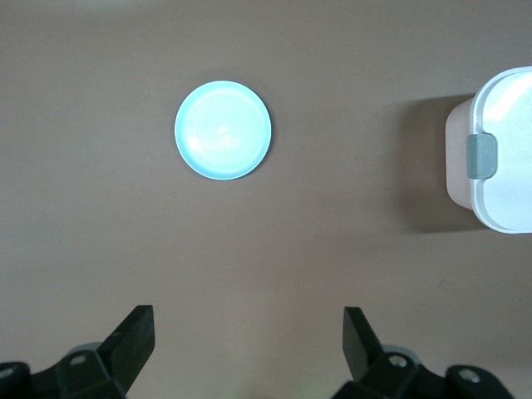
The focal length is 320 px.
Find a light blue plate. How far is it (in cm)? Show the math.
Location: (222, 120)
Edge pixels: (222, 81), (222, 179)
Apparent size = 179 - 81 = 98 px
Actual size ≈ 18.6 cm
Depth = focal length × actual size / apparent size = 320 × 18.6 / 98 = 60.7 cm
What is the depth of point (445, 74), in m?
0.595
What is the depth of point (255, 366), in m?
0.694
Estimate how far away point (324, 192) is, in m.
0.636
